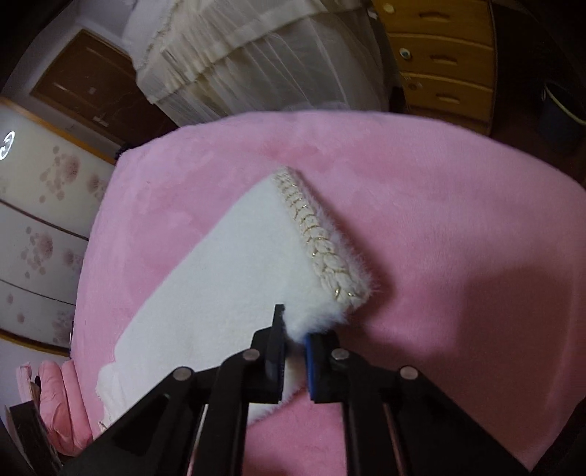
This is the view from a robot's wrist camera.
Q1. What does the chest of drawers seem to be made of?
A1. Wood

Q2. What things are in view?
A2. White fuzzy garment, pink bedding, wooden drawers, black gripper

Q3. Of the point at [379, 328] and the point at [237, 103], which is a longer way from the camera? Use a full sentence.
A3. Of the point at [379, 328] and the point at [237, 103], the one with the larger depth is the point at [237, 103].

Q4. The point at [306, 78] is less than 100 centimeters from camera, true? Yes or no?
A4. yes

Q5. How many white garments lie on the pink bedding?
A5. There is one white garment.

